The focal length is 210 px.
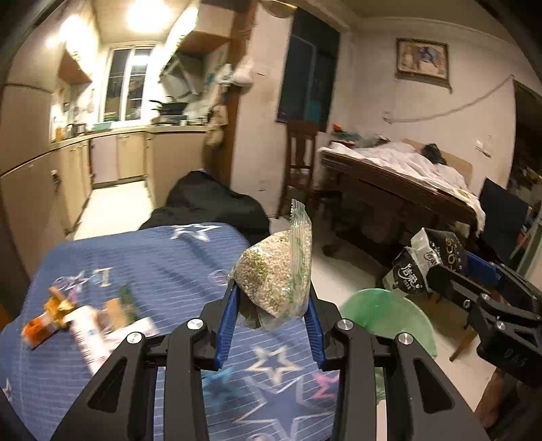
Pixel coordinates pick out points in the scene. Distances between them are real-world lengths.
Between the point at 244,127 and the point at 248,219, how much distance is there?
0.696m

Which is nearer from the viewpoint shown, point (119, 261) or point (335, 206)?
point (119, 261)

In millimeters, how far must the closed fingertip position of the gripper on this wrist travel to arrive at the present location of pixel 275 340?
204

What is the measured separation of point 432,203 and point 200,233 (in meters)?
0.801

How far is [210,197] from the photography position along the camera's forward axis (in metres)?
1.319

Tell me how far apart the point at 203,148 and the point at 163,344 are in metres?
1.728

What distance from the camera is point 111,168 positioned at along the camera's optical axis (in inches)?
86.27

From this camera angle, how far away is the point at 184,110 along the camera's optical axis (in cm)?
180.3

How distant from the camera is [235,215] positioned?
1.243m

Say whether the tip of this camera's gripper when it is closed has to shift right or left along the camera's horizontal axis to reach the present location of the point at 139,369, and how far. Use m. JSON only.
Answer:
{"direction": "left", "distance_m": 0.044}

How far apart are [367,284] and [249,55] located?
178.4cm

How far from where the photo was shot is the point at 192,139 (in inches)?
57.39

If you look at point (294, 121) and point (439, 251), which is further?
point (294, 121)

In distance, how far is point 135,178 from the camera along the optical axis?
2.488 m

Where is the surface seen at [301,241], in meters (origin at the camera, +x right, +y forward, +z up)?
(0.016, 0.105, -0.005)

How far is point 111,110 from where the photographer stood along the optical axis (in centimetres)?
211.6

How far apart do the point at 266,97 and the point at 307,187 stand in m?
0.791

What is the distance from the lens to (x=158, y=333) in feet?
0.832

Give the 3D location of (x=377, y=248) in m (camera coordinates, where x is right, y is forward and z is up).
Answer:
(0.715, 1.256, -0.115)

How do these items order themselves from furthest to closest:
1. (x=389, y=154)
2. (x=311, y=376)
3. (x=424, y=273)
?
(x=389, y=154), (x=311, y=376), (x=424, y=273)

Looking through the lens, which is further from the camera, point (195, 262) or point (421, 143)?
point (421, 143)

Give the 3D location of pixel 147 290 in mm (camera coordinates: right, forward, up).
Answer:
(-225, 324, -108)

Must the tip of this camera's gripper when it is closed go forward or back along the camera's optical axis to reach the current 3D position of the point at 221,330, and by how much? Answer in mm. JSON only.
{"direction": "back", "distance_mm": 56}

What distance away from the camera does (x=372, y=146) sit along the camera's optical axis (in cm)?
163.0

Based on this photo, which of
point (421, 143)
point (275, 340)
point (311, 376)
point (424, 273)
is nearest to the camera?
point (424, 273)

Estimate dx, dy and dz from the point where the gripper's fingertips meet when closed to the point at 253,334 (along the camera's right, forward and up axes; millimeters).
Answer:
(-25, 161, -123)

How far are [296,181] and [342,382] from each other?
181.2 cm
